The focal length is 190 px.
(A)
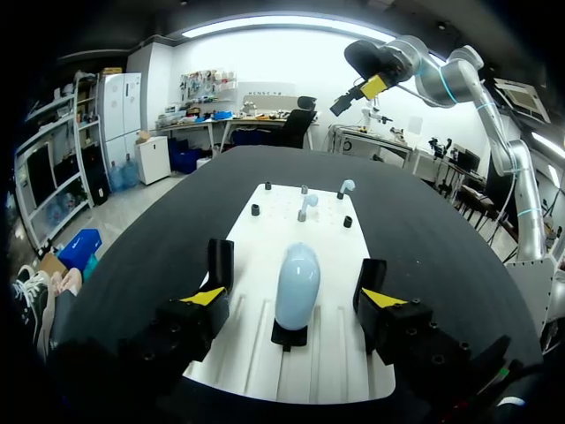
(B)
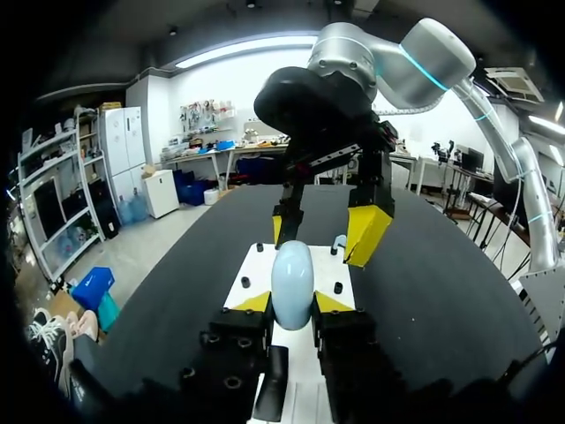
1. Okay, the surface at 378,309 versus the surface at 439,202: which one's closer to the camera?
the surface at 378,309
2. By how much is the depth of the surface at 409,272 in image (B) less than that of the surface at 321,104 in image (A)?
2.22 m
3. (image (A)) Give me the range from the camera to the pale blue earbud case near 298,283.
0.09 m
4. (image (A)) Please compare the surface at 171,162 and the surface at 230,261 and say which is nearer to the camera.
the surface at 230,261
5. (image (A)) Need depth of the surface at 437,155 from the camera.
2.16 m
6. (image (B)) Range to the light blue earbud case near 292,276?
0.09 m
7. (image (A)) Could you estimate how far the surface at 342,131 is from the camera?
2.00 m
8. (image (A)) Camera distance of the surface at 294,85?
2.34 m
